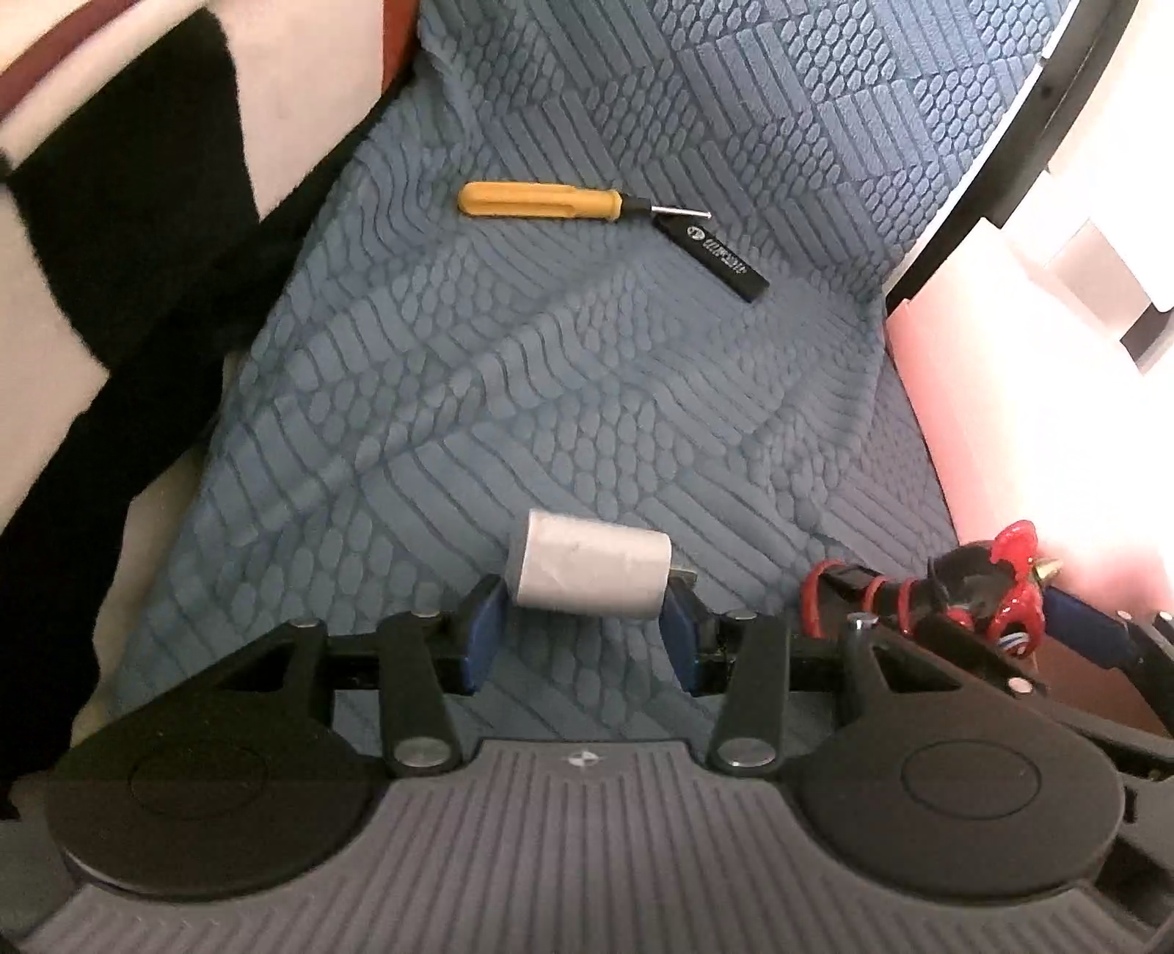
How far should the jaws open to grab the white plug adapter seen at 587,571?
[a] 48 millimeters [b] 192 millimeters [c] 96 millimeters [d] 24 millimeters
d
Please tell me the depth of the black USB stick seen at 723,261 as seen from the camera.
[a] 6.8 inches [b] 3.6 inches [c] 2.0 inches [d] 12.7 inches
d
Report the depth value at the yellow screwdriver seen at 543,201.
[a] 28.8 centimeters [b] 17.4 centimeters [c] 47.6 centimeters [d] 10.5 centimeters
a
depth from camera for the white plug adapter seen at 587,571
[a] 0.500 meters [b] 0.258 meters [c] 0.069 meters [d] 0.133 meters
d
